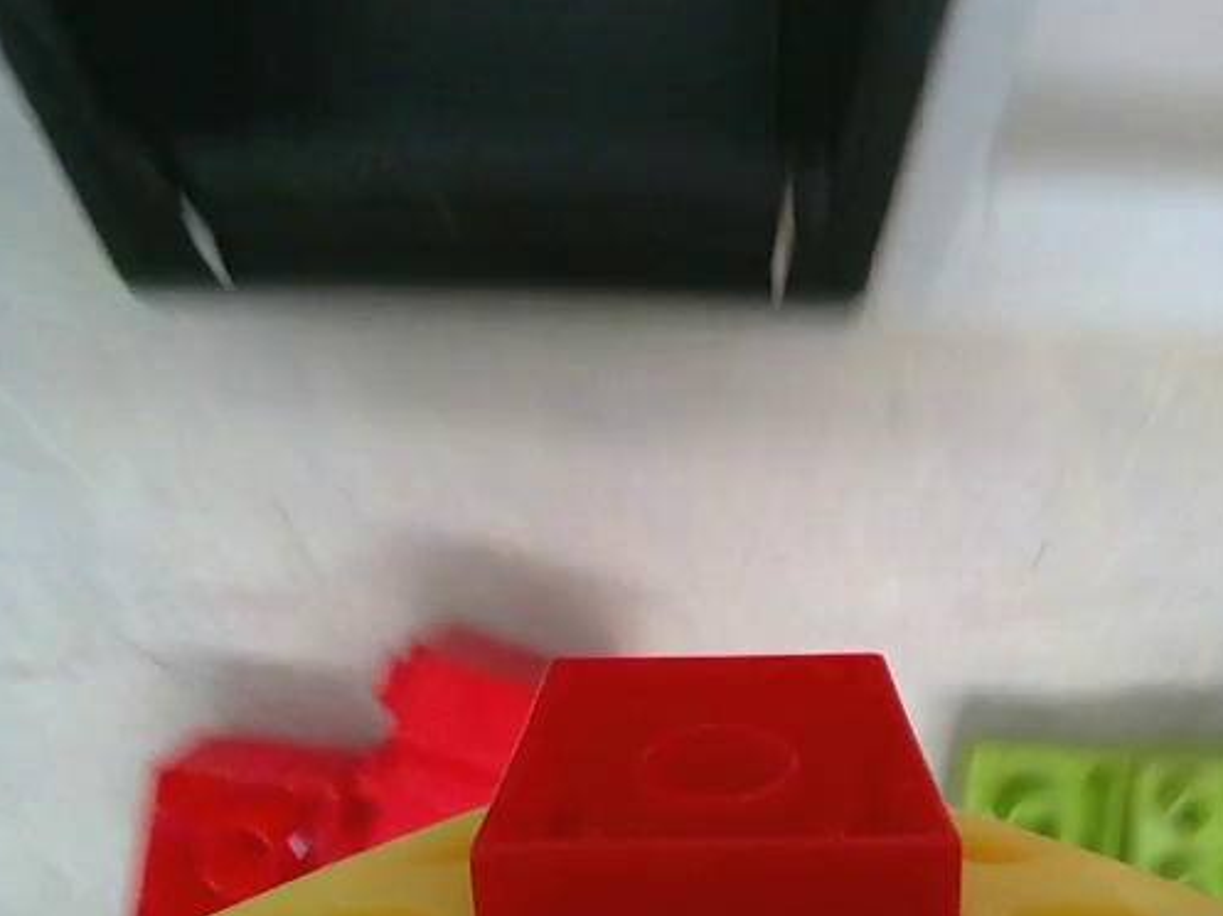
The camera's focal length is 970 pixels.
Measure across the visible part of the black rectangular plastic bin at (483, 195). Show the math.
Real size: about 11.7 cm
Edge pixels: (28, 100), (916, 100)
Size in the image = 916 - 28 = 888 px
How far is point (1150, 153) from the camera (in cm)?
19.8
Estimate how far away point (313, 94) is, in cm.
18.1
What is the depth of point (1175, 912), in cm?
6.7
